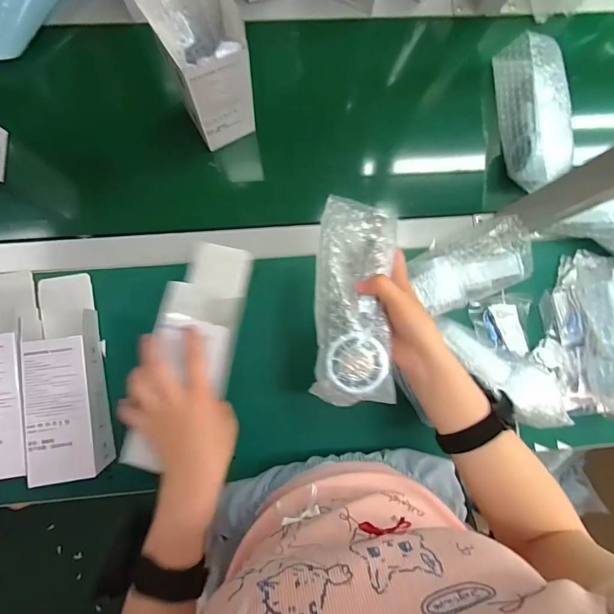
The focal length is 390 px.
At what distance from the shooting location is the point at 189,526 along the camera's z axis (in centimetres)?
33.1

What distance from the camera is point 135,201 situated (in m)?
0.733

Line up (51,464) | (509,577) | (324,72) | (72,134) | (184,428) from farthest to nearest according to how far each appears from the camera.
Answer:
(324,72) > (72,134) > (51,464) > (184,428) > (509,577)

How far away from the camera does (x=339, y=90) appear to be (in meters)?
0.767

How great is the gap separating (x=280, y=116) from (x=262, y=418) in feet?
1.874

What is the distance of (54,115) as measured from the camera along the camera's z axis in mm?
631

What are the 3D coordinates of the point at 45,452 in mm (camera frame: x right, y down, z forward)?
(-293, 163, 441)

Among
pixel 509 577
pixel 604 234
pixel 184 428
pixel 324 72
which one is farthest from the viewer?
pixel 324 72

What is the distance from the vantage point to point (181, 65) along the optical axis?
15.76 inches

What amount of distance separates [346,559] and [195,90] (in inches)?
17.78

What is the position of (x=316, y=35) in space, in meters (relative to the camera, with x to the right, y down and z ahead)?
(0.016, -0.467, 0.678)

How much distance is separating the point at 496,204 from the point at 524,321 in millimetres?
194

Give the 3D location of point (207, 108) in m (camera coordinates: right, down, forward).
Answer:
(-0.117, -0.232, 0.462)

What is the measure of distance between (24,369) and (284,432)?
1.100ft

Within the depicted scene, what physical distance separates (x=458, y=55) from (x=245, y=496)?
784 millimetres

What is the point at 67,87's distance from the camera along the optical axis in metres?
0.611

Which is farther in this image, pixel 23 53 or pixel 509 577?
pixel 23 53

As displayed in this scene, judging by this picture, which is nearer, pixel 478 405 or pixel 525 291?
pixel 478 405

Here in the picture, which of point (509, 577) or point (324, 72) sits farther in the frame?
point (324, 72)

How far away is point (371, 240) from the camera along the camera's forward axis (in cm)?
35.5

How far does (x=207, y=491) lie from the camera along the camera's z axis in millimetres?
344

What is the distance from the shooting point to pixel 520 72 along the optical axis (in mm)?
538

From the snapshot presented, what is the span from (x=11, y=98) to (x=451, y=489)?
2.674ft
